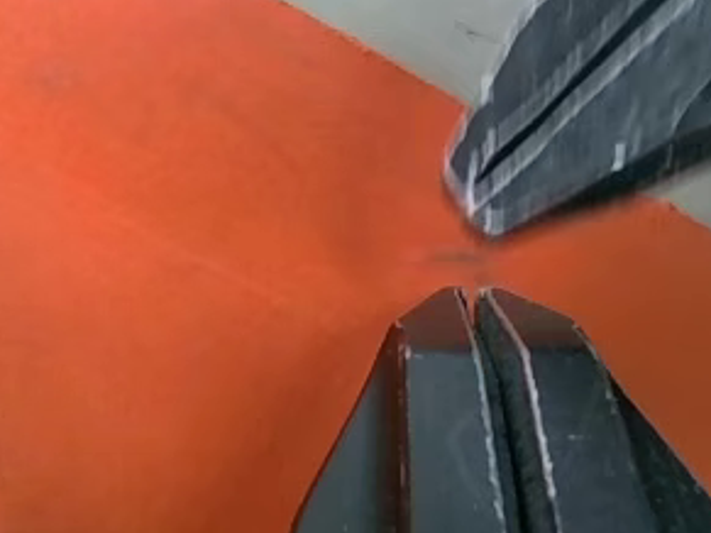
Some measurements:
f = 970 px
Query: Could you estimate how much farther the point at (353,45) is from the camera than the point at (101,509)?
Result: 4.0 centimetres more distance.
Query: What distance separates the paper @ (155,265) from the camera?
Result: About 9.8 centimetres.
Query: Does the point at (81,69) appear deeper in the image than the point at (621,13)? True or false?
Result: True.
